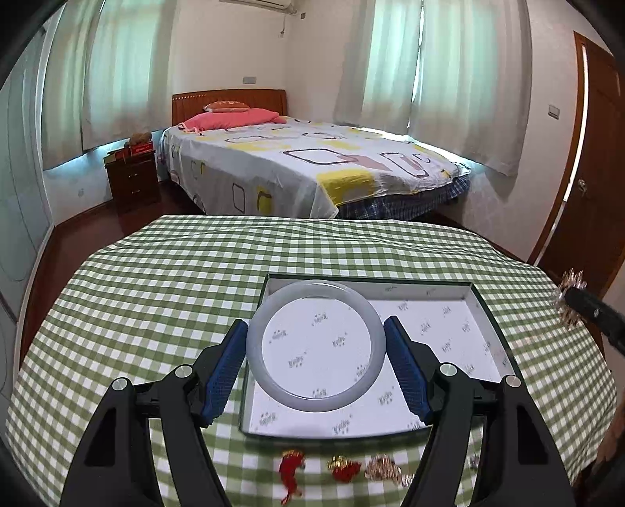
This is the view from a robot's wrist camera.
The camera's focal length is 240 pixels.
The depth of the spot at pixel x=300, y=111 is 240.1 cm.
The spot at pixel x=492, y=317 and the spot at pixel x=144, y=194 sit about 225.9 cm from each other.
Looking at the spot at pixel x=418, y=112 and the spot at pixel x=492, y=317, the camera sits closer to the spot at pixel x=492, y=317.
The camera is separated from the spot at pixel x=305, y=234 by 49.6 cm.
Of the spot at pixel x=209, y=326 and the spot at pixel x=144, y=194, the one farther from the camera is the spot at pixel x=144, y=194.
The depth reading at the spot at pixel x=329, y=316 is 31.1 cm.
